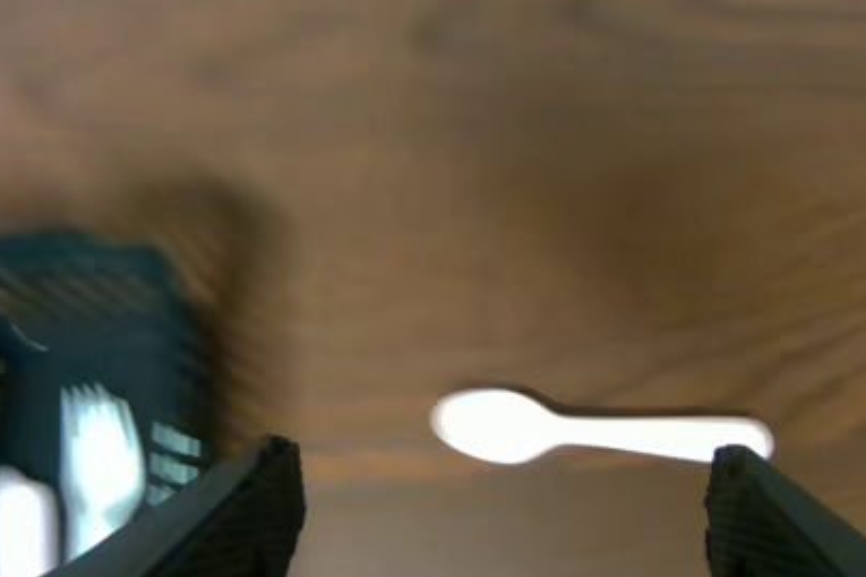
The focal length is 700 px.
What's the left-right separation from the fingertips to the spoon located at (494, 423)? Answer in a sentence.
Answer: With respect to the gripper tips, the lateral displacement of the spoon located at (494, 423) is 0.4 cm to the left.
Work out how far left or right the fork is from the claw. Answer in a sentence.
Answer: The side-to-side move that centers the gripper on the fork is 18.4 cm to the left.
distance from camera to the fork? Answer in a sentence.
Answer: Seen from the camera, the fork lies at a depth of 31.9 cm.
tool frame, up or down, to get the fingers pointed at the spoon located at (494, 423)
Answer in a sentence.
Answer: In the gripper's own frame, pointing straight at the spoon located at (494, 423) requires the gripper to move down.
